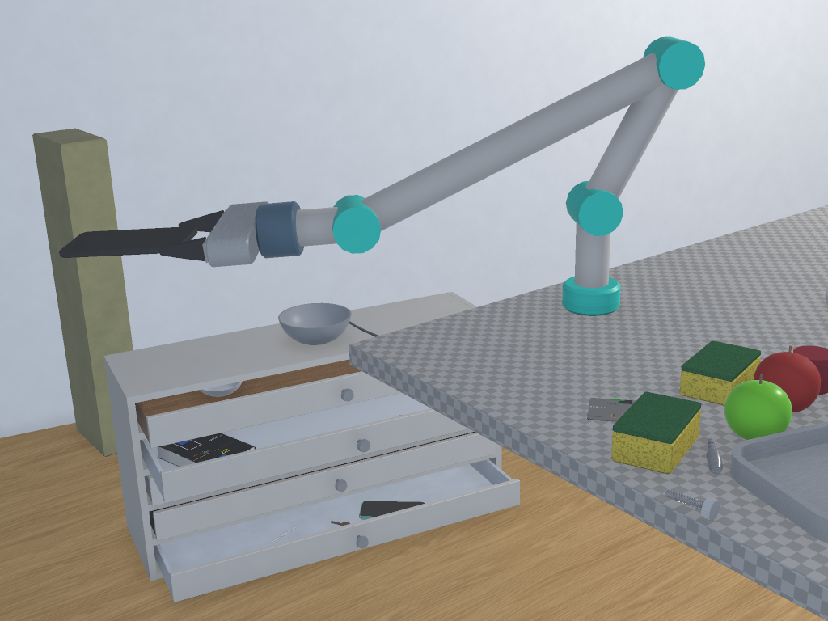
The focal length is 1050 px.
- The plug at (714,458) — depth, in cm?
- 99 centimeters
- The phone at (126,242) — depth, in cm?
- 132 centimeters
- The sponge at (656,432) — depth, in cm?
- 99 centimeters
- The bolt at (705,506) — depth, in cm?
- 90 centimeters
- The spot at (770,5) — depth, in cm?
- 365 centimeters
